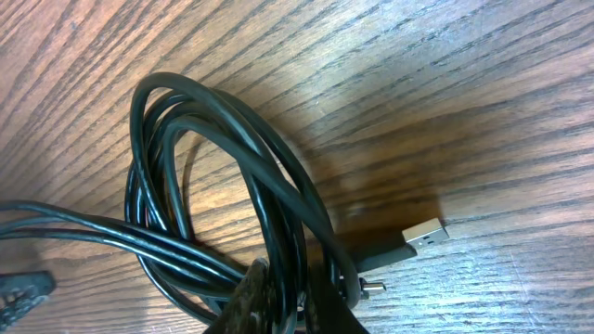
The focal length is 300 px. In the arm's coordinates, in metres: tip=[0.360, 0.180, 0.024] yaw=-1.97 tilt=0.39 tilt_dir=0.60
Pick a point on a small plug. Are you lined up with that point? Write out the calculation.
Small plug: pixel (371, 285)
Spot straight below the gripper: (298, 268)
Gap right in the image ≈ 0.022 m
Gap up in the image ≈ -0.019 m
Image right, in the arm's axes = (cos(yaw), sin(yaw)) = (cos(-1.97), sin(-1.97)) = (-0.389, -0.921)
Image up, in the arm's axes = (-sin(yaw), cos(yaw)) = (0.921, -0.389)
Move = gap right * image right + gap up * image up = 0.022 * (-0.389, -0.921) + (-0.019) * (0.921, -0.389) = (-0.026, -0.013) m
Target = tip + move = (0.360, 0.180) + (-0.026, -0.013) = (0.334, 0.167) m
Distance to move = sqrt((-0.026)^2 + (-0.013)^2) = 0.029 m
Lined up (within 0.02 m)? 0.029 >= 0.02, so no
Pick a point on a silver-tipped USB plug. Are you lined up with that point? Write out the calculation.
Silver-tipped USB plug: pixel (423, 234)
Spot straight below the gripper: (298, 268)
Gap right in the image ≈ 0.039 m
Gap up in the image ≈ 0.009 m
Image right, in the arm's axes = (cos(yaw), sin(yaw)) = (cos(-1.97), sin(-1.97)) = (-0.389, -0.921)
Image up, in the arm's axes = (-sin(yaw), cos(yaw)) = (0.921, -0.389)
Move = gap right * image right + gap up * image up = 0.039 * (-0.389, -0.921) + 0.009 * (0.921, -0.389) = (-0.007, -0.039) m
Target = tip + move = (0.360, 0.180) + (-0.007, -0.039) = (0.353, 0.141) m
Distance to move = sqrt((-0.007)^2 + (-0.039)^2) = 0.040 m
Lined up (within 0.02 m)? 0.040 >= 0.02, so no
